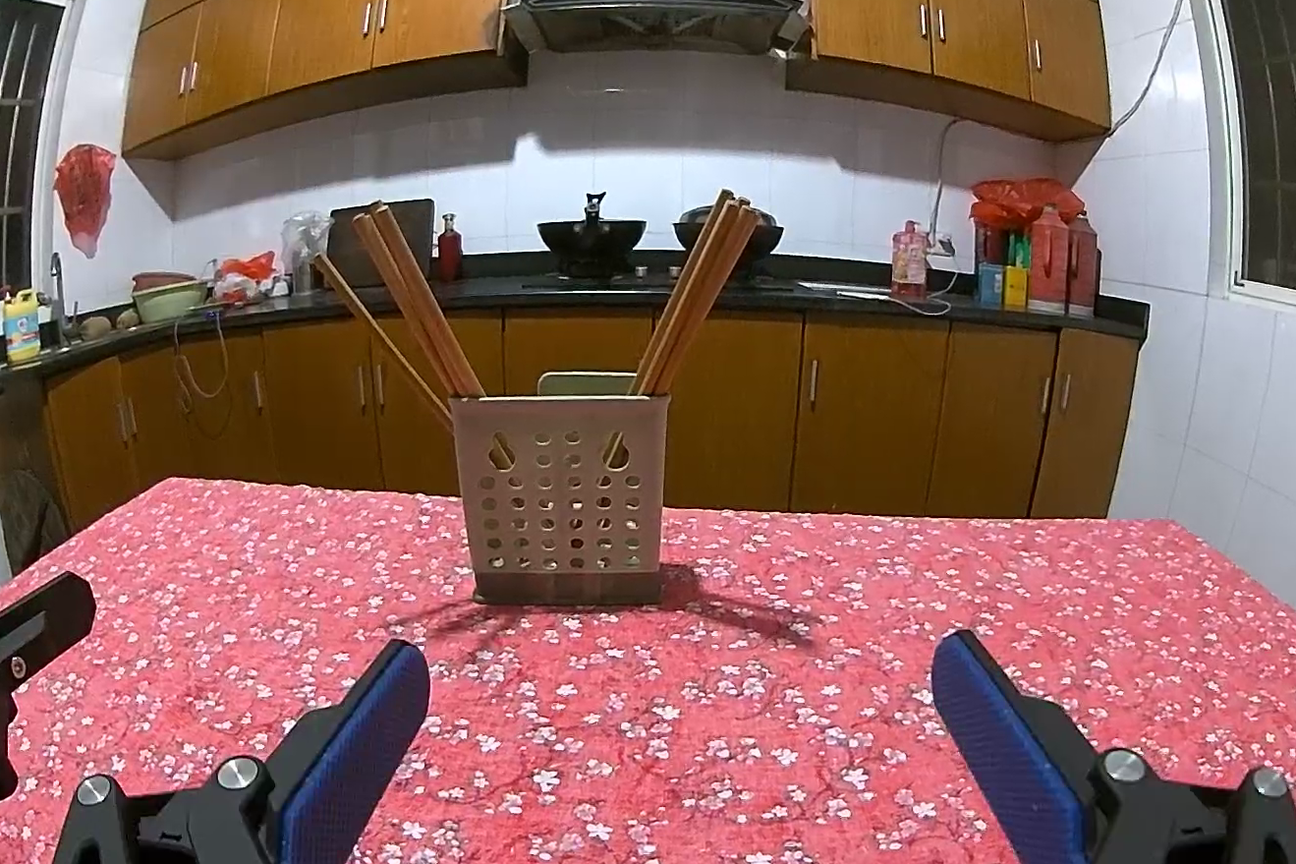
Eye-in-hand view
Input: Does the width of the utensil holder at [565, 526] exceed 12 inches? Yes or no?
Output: No.
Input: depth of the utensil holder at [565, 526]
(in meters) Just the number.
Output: 0.379
